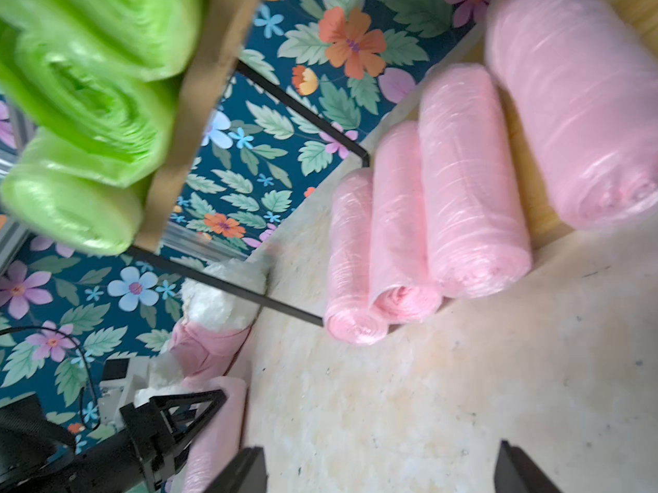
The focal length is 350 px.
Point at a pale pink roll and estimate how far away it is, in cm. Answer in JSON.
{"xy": [476, 227], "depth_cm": 15.9}
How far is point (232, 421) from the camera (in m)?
0.42
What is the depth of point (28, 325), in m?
0.61
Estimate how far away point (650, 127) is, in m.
0.12
